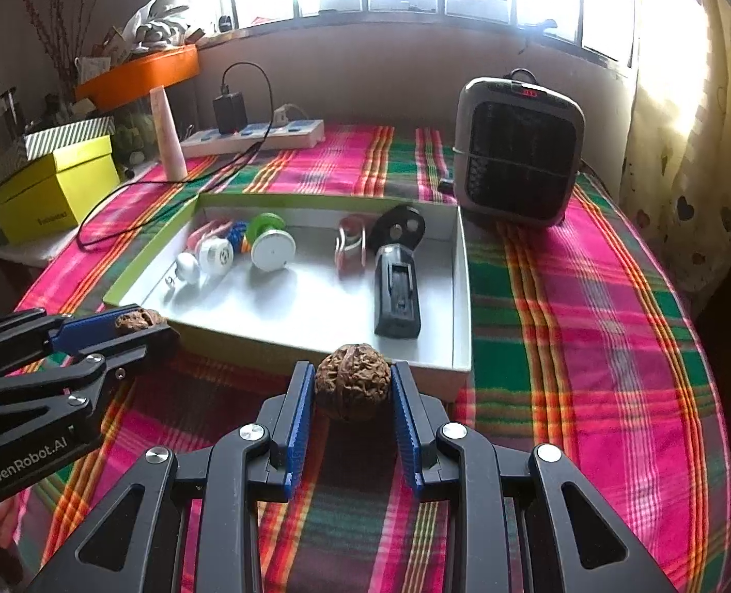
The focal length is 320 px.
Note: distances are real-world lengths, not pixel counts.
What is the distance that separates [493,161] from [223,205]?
24.9cm

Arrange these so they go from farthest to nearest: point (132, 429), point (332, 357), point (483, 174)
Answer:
1. point (483, 174)
2. point (132, 429)
3. point (332, 357)

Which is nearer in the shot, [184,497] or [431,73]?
[184,497]

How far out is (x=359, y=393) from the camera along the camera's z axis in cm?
10.3

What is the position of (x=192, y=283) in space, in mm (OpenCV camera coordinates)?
(-134, -10, 221)

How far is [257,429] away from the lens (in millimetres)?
78

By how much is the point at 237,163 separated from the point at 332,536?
0.447 metres

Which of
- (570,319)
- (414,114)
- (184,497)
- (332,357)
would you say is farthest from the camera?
(414,114)

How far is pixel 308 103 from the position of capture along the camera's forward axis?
1.797 ft

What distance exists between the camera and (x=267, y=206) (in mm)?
265

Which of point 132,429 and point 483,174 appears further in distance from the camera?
point 483,174

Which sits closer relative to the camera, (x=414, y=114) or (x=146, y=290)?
(x=146, y=290)

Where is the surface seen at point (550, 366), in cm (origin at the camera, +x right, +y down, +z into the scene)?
(12.0, 4.5, 17.6)

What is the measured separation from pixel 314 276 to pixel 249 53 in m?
0.576

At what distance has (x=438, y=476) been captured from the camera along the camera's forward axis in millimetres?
68

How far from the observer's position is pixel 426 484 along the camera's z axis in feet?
0.216

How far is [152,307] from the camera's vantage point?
212 millimetres

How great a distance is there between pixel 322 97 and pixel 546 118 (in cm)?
47.7

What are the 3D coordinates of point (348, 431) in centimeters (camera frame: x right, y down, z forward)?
(-0.8, 7.0, 15.6)

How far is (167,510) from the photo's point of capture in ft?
0.159

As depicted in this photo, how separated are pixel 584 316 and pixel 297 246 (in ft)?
0.778

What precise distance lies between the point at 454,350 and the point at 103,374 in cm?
18.0

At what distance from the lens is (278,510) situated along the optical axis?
0.125 metres
